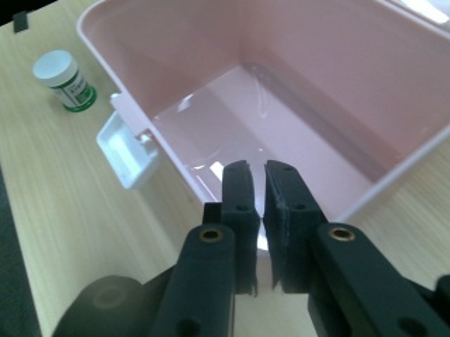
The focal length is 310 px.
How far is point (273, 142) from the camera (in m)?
0.288
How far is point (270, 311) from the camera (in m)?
0.225
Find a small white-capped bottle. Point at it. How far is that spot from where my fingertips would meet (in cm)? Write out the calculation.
Where the fingertips would meet: at (254, 186), depth: about 11.2 cm
Small white-capped bottle: at (55, 69), depth: about 30.0 cm
Forward = object depth - fingertip depth = 30.0 - 11.2 = 18.8 cm
Right of the fingertips: about -18.1 cm
Down from the fingertips: about -10.4 cm
Straight-line distance = sqrt(forward^2 + right^2 + down^2) = sqrt(18.8^2 + (-18.1)^2 + (-10.4)^2) = 28.1 cm
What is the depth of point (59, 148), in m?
0.320
